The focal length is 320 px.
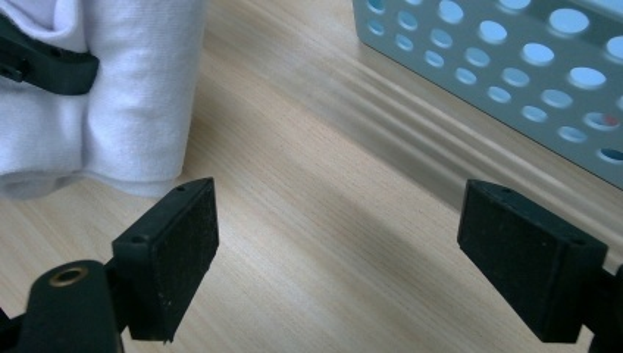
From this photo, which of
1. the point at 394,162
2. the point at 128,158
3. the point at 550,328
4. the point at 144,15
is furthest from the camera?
the point at 394,162

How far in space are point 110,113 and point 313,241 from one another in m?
0.101

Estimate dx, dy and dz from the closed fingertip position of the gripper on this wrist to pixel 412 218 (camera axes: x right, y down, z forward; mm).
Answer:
(38, 13, 36)

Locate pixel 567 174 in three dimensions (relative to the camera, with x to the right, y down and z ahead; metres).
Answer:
(0.114, -0.001, 0.140)

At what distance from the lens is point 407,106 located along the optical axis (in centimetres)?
15.8

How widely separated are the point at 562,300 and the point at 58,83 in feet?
0.520

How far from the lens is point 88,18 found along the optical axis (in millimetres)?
103

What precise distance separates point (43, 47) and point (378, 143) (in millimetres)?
135

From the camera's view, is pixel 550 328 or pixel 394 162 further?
pixel 394 162

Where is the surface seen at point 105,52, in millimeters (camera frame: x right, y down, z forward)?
(-72, -43, 111)

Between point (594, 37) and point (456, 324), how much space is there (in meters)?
0.114

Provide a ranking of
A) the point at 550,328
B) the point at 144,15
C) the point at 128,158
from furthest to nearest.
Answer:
1. the point at 128,158
2. the point at 144,15
3. the point at 550,328

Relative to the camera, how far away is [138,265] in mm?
61

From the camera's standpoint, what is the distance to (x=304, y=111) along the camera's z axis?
166 mm

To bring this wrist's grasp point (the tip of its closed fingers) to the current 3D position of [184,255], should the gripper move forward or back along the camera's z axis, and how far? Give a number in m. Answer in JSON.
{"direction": "back", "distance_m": 0.039}

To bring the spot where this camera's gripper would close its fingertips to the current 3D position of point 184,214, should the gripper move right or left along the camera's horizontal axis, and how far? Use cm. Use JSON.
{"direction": "left", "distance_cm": 3.8}

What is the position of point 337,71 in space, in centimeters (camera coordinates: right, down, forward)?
(1.4, -5.5, 16.7)

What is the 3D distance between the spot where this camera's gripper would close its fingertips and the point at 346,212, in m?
0.043

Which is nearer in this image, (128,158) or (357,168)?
(128,158)

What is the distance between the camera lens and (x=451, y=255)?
0.466ft

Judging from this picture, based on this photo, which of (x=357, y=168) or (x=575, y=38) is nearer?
(x=575, y=38)

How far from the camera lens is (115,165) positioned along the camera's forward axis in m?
0.128

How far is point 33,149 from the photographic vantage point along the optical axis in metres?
0.111

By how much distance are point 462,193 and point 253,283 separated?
4.22 inches

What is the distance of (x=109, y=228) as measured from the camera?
0.572 feet

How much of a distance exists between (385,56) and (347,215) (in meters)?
0.084

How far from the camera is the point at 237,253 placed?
159 millimetres
